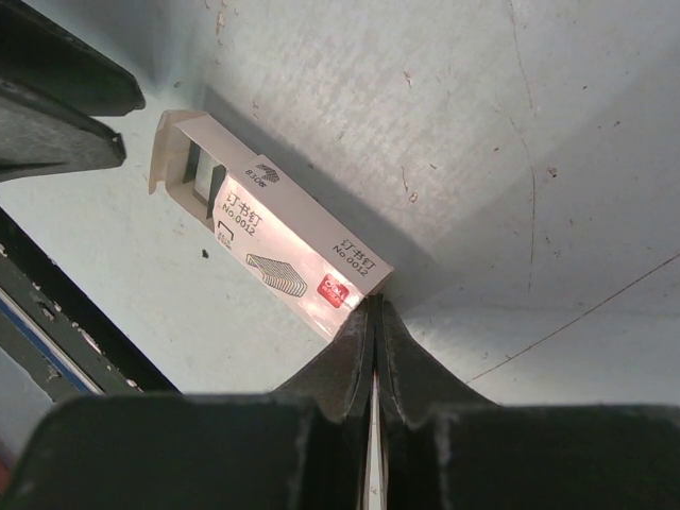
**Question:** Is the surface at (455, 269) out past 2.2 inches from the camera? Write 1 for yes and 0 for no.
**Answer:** 1

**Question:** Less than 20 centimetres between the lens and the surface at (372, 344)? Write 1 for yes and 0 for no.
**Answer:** 1

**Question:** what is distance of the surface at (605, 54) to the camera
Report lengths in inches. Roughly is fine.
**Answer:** 3 inches.

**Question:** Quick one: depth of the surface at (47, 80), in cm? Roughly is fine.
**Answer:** 14 centimetres.

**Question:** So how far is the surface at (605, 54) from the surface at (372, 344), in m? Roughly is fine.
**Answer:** 0.08 metres.

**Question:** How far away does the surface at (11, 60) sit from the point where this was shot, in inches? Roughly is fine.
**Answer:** 5 inches.

